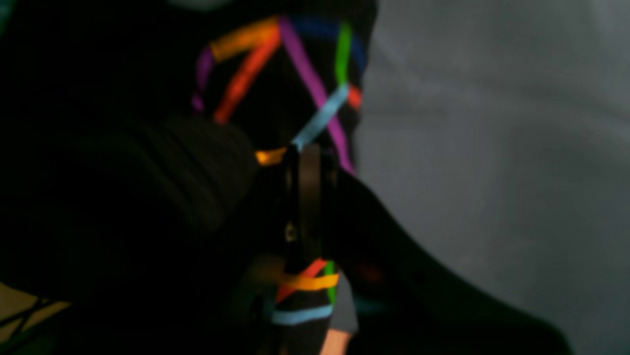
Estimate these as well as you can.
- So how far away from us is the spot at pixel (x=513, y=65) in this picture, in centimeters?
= 16.7
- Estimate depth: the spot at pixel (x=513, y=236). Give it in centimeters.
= 16.6
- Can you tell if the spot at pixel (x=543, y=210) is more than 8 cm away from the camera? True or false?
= true
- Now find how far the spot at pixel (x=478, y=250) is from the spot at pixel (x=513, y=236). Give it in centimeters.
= 2.4
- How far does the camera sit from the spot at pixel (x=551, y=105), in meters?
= 0.167
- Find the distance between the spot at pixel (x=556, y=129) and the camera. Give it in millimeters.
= 167
